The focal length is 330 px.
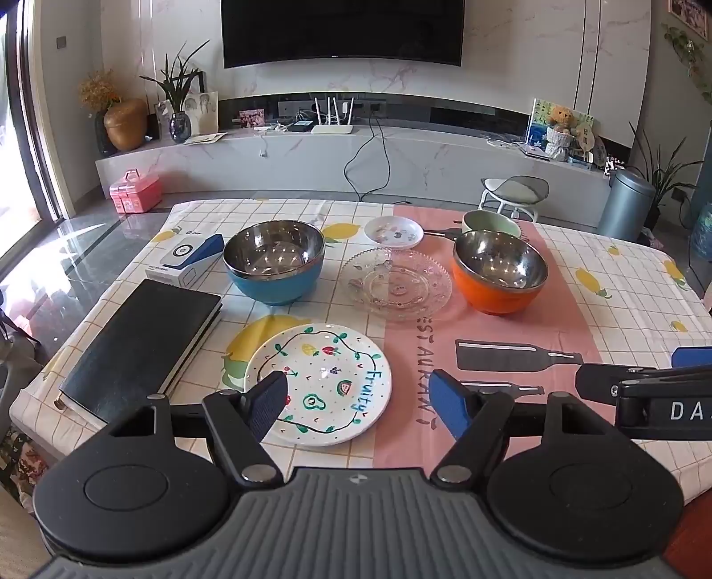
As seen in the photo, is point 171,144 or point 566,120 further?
point 171,144

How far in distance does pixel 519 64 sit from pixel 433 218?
1384mm

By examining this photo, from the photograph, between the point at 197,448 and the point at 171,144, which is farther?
the point at 171,144

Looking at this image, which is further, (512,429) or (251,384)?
(251,384)

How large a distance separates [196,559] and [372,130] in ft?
5.395

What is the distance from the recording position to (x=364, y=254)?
0.493 metres

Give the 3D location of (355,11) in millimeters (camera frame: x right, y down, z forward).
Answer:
(-6, -1319, 1108)

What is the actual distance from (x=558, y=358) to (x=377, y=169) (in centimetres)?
134.7

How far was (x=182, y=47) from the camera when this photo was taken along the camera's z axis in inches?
50.63

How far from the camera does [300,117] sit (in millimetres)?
1568

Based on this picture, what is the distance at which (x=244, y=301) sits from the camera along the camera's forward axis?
415mm

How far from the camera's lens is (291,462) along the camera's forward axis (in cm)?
26.1

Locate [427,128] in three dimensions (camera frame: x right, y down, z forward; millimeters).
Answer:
(363, -872, 1537)

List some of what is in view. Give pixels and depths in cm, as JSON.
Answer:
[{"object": "fruit plate", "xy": [321, 383], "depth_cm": 32.2}]

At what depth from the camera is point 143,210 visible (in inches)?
59.81

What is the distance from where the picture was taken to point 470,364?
344 millimetres

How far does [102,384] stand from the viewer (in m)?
0.271

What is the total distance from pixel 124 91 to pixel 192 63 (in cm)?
58.2
